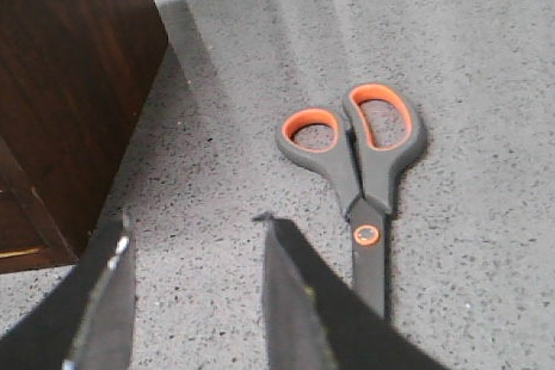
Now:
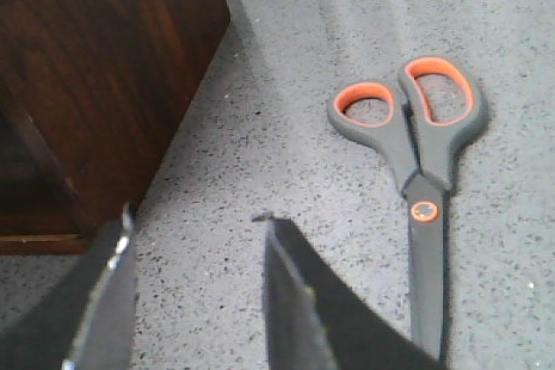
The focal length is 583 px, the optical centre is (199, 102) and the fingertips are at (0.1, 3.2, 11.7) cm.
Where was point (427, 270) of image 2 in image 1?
[369, 293]
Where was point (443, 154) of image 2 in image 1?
[385, 178]
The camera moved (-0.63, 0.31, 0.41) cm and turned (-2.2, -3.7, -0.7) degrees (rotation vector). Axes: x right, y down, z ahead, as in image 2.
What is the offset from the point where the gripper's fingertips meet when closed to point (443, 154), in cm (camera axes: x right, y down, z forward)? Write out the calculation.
Same point in image 1: (385, 178)
Lens distortion: small
Without the rotation = (385, 178) rotated by (2.2, 3.7, 0.7) degrees = (426, 159)
Parallax in x = 426 - 443 = -17 px
Pixels from centre = 426 - 199 = 227 px
Depth = (focal length * move right - pixels from centre * move ahead) / parallax = (583 * (-0.63) - 227 * 0.41) / (-17) = (-367.29 - 93.07) / (-17) = -460.36 / (-17) = 27.1 cm
Right of the camera = (x - centre x) * depth / focal length = (443 - 199) * 27.1 / 583 = 11.3 cm
Down from the camera = (y - centre y) * depth / focal length = (154 - 102) * 27.1 / 583 = 2.4 cm
From the fingertips = (right, down, depth) - fingertips = (11.3, 2.4, 27.1) - (0.1, 3.2, 11.7) = (11.2, -0.8, 15.4) cm
Between the fingers? no
